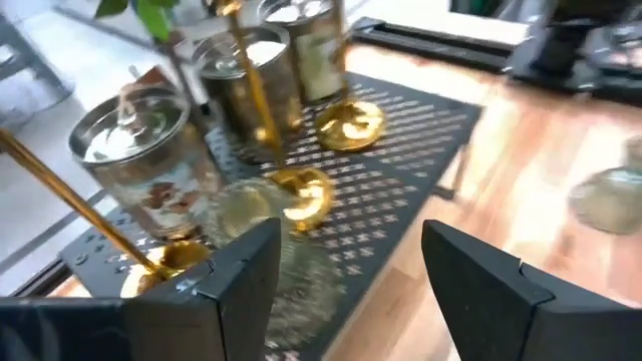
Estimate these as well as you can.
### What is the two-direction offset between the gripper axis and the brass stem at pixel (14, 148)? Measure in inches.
5 inches left and 1 inch up should do it.

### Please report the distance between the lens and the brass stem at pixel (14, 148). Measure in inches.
Around 5 inches.

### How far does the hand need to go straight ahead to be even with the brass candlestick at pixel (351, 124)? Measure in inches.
Approximately 8 inches.

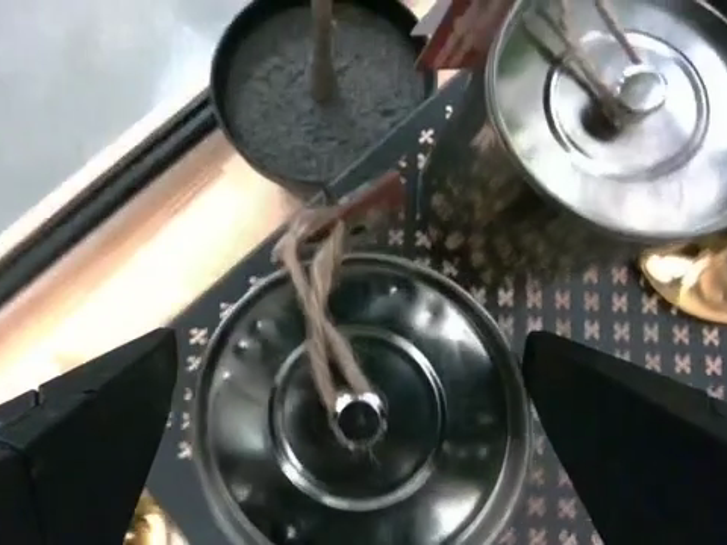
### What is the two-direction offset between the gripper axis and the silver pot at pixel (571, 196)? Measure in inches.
2 inches right and 1 inch up should do it.

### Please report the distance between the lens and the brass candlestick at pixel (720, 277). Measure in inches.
Around 7 inches.

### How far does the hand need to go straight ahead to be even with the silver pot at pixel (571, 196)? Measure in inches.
Approximately 1 inch.

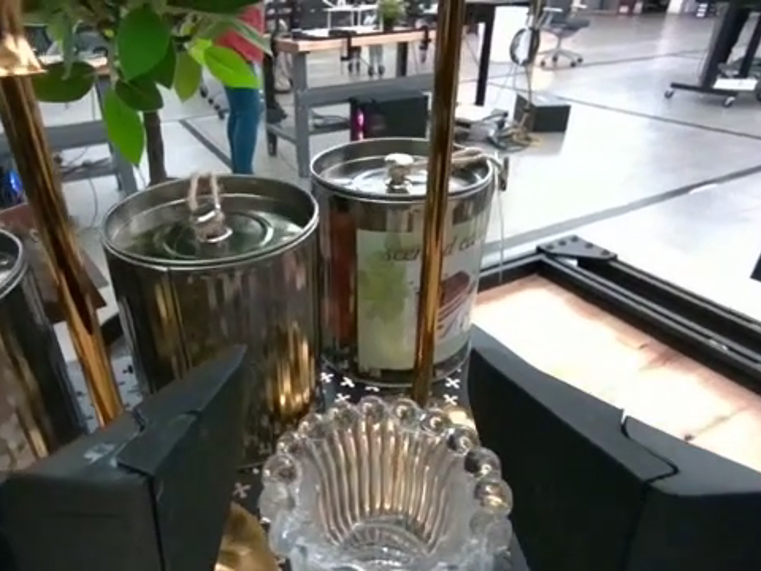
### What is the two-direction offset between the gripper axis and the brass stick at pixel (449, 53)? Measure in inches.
1 inch right and 3 inches up should do it.

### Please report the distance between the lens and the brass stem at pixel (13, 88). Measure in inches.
Around 3 inches.

